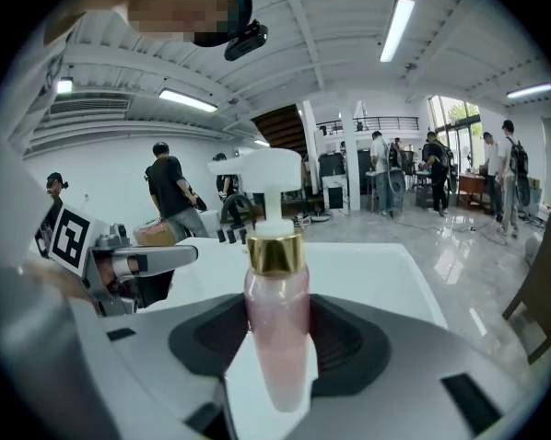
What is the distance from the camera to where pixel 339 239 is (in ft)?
5.963

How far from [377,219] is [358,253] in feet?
7.341

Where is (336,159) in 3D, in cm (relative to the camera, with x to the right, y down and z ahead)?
(139.3, -139.6, 288.3)

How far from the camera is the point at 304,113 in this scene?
2.867 m

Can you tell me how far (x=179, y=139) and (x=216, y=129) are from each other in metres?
1.121

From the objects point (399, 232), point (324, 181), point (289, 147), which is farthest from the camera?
point (289, 147)

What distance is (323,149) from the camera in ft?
13.135

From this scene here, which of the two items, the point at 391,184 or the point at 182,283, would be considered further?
the point at 391,184

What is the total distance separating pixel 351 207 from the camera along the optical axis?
2.885 m

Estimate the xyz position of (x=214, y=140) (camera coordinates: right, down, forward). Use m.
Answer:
(-1.859, -2.411, 3.714)

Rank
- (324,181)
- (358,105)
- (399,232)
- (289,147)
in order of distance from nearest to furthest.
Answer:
1. (399,232)
2. (324,181)
3. (289,147)
4. (358,105)

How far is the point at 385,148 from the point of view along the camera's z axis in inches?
71.07

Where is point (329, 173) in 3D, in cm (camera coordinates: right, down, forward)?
(125.4, -109.9, 303.7)

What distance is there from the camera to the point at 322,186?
129.48 inches

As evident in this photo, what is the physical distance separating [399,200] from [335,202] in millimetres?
1497

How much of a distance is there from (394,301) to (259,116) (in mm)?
4321

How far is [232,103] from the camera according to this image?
2.122 meters

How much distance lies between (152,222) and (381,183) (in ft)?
13.984

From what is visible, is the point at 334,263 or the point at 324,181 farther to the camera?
the point at 324,181

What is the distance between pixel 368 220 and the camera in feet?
7.256

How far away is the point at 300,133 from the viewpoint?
383.5cm

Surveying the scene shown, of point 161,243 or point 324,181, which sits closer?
point 161,243

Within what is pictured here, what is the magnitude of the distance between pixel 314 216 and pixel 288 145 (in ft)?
9.946
